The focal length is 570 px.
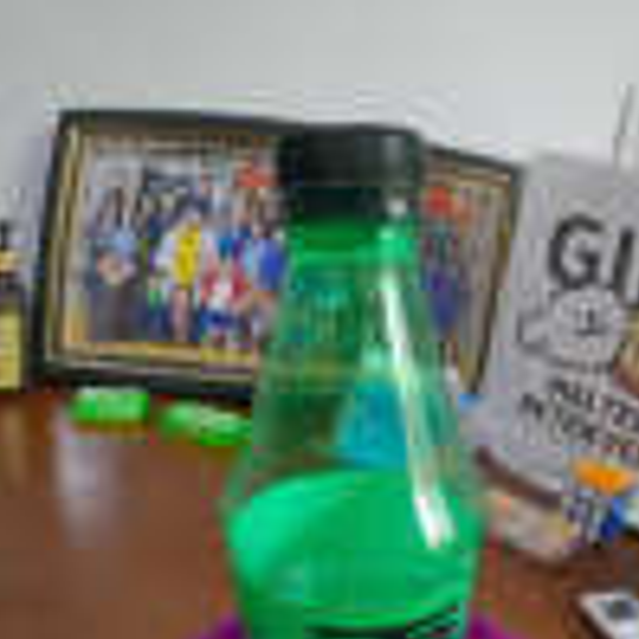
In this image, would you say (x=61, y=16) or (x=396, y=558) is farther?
(x=61, y=16)

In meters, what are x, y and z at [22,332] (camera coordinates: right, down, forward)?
(-0.354, 0.005, 0.607)

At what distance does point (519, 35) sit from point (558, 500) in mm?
647

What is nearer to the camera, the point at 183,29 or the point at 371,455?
the point at 371,455

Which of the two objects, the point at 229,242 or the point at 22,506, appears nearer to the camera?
the point at 22,506

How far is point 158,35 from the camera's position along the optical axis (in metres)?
0.686

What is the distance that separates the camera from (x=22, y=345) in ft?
2.001

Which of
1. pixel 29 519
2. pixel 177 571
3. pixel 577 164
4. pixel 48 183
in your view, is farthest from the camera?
pixel 48 183

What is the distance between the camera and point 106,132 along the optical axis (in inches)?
25.94

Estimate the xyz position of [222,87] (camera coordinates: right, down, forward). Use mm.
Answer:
(-132, -316, 711)

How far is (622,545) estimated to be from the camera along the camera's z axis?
44.6 cm

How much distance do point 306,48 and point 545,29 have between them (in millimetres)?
360

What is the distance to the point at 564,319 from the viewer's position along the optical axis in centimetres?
55.2

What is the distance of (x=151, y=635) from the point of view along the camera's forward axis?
0.953 ft

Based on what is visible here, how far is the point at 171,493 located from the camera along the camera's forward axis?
18.18 inches

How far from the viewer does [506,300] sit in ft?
2.004

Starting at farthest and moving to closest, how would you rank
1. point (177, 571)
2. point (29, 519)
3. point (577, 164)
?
point (577, 164) > point (29, 519) > point (177, 571)

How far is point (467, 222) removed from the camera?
2.352ft

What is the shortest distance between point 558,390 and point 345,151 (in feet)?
1.733

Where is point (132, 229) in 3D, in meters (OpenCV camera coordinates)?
(-0.234, -0.118, 0.677)

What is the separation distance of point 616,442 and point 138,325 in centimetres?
56.2

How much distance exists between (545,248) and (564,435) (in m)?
0.201

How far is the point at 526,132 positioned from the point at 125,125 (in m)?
0.550
